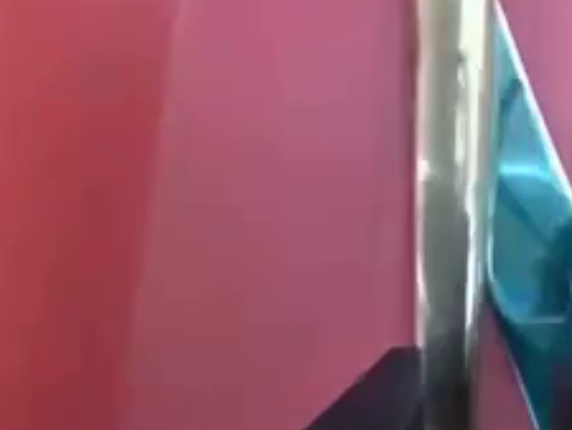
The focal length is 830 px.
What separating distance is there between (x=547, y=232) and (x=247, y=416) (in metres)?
0.061

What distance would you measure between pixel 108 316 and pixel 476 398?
6.6 centimetres

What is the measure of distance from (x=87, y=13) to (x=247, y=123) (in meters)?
0.034

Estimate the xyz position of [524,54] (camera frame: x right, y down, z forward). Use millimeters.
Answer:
(42, -28, 140)

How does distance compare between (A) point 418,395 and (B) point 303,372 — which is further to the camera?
(B) point 303,372

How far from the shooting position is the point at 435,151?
0.419 feet

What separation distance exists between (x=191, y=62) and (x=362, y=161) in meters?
0.035

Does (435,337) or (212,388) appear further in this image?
(212,388)

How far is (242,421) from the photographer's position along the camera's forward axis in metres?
0.146

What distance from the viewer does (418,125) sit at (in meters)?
0.132

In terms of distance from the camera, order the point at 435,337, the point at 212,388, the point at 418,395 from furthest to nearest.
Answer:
the point at 212,388 → the point at 435,337 → the point at 418,395

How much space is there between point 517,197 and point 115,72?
0.073m

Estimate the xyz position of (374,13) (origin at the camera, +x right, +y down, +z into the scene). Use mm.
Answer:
(16, -35, 146)

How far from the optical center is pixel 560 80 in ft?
0.455

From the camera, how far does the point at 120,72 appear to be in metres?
0.151

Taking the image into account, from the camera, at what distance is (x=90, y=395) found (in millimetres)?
149

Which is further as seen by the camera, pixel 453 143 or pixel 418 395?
pixel 453 143

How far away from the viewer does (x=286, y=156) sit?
148 mm

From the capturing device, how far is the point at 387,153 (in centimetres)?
14.4

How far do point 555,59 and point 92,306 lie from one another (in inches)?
3.61

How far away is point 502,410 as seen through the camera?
0.132m

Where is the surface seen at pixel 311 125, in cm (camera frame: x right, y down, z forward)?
(0.5, -1.6, 14.7)

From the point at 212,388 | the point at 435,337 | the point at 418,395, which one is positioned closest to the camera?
the point at 418,395
